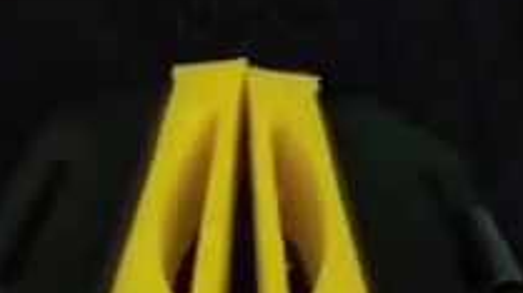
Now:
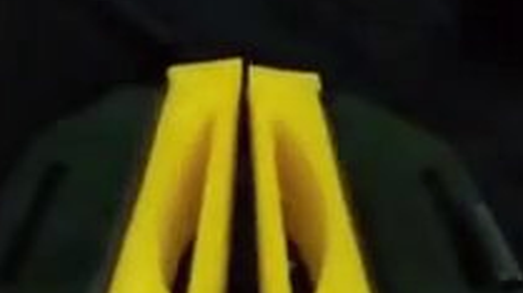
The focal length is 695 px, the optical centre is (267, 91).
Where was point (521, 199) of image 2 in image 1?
out of view
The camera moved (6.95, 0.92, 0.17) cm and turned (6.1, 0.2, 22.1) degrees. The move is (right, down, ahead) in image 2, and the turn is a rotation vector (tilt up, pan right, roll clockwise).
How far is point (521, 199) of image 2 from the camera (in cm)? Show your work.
Same point in image 1: out of view, so can't triangulate
Depth by eye ≈ 19.4 cm
